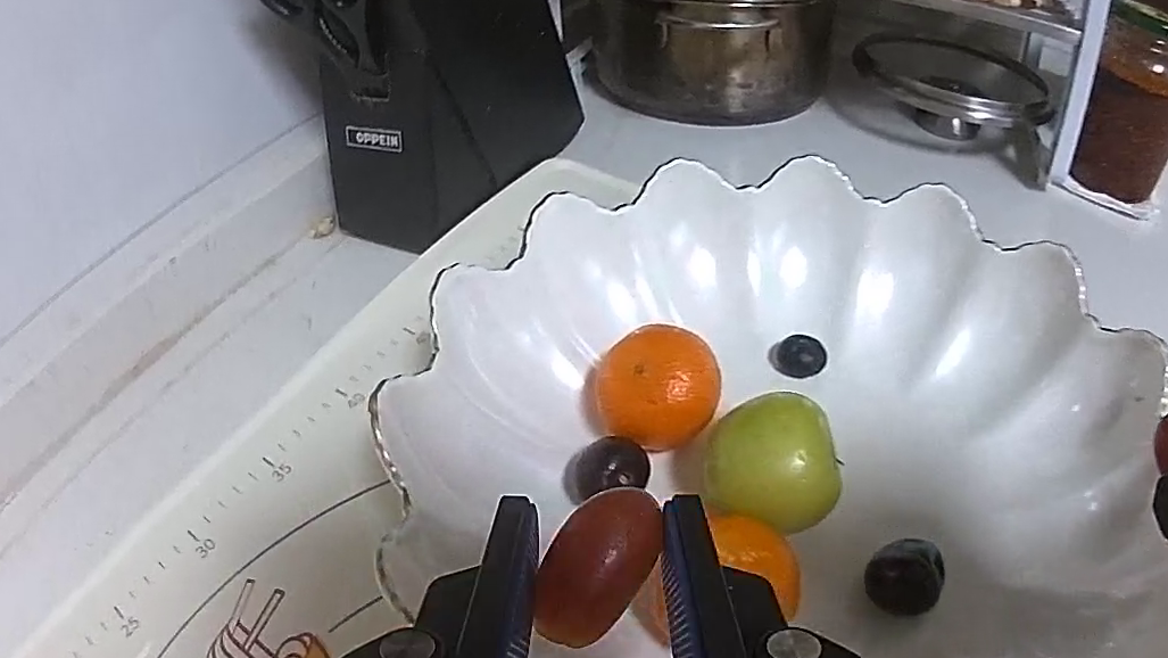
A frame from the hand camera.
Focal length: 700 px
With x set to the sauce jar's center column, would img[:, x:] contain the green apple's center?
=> No.
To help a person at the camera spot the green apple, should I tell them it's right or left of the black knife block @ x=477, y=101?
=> Right.
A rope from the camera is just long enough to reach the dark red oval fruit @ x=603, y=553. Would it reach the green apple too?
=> No.
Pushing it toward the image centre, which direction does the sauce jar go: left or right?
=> Left.
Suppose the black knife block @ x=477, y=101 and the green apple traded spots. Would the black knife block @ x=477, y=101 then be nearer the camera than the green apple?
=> Yes.
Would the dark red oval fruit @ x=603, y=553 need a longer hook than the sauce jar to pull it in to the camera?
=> No.
